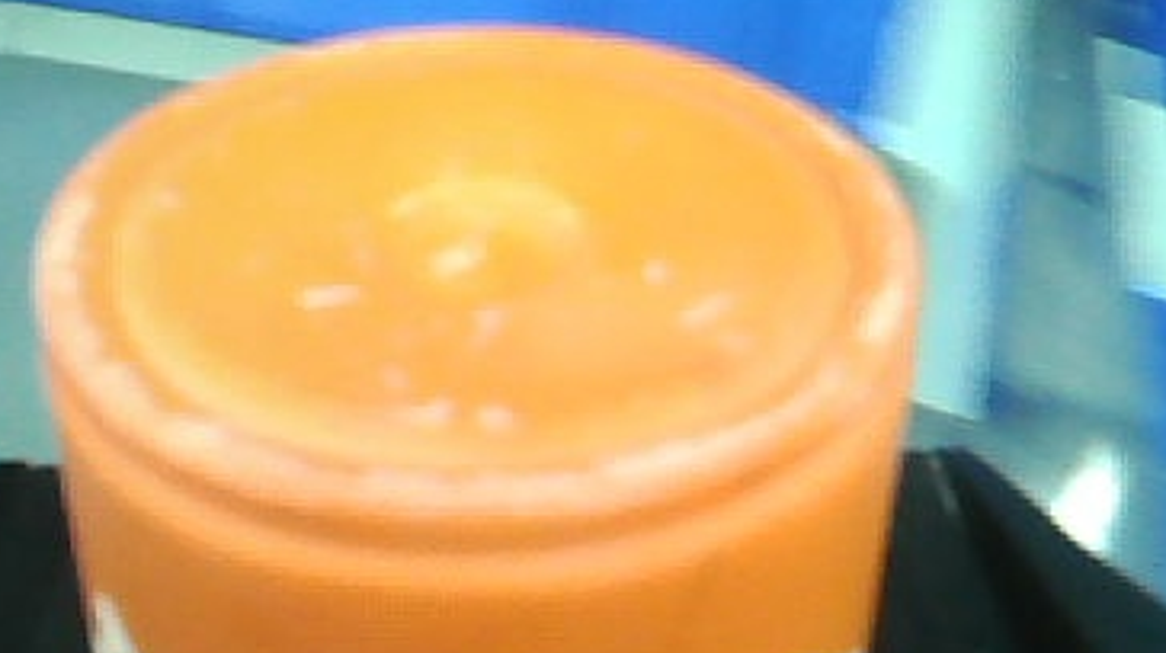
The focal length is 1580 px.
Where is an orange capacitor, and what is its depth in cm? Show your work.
Position in the image: (478, 350)
Edge pixels: (68, 489), (892, 489)
Size in pixels = 892 - 68 = 824 px
Physical size: about 4.1 cm
Distance = focal length * physical size / size in pixels = 1580 * 4.1 / 824 = 7.9 cm
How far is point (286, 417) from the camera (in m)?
0.072
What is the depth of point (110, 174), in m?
0.089
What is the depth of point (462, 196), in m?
0.087
